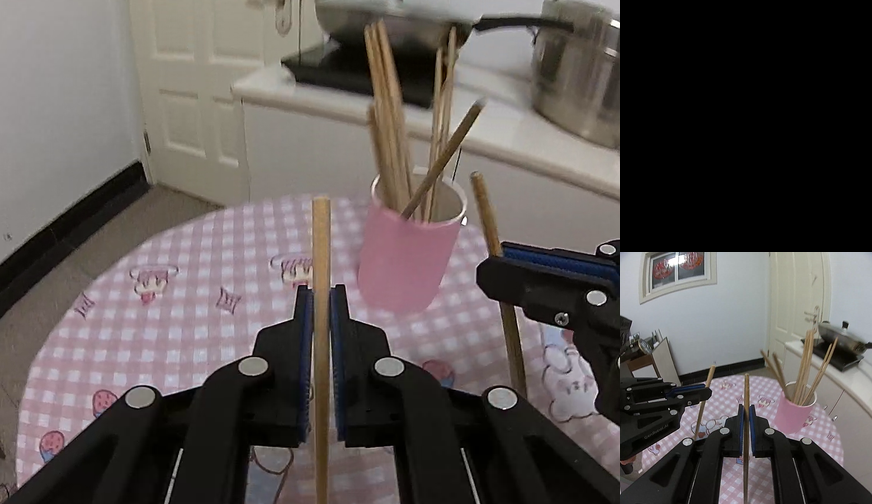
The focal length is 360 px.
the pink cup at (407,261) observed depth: 28.2 cm
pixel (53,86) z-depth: 108.3 cm
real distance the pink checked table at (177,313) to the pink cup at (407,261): 21.1 cm
